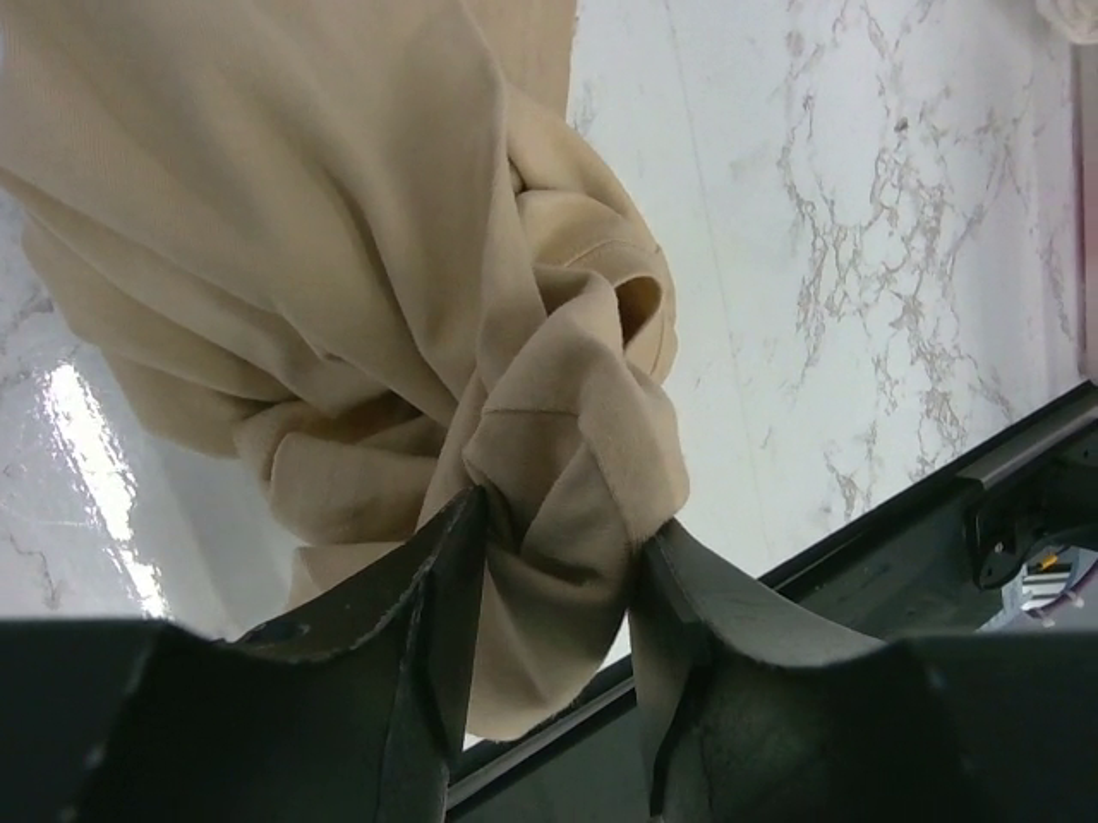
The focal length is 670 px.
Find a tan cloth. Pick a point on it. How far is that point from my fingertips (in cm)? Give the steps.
Where the fingertips would meet: pixel (551, 498), depth ≈ 14.9 cm
Tan cloth: pixel (283, 218), depth ≈ 17.4 cm
Ahead = object depth - fingertip depth = 17.4 - 14.9 = 2.5 cm
Right of the fingertips ≈ -7.0 cm
Down from the fingertips ≈ -7.0 cm
Straight-line distance = √(ahead² + right² + down²) = √(2.5² + (-7.0)² + (-7.0)²) = 10.2 cm
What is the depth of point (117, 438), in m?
0.231
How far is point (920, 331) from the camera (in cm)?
43.2
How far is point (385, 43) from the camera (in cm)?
19.2
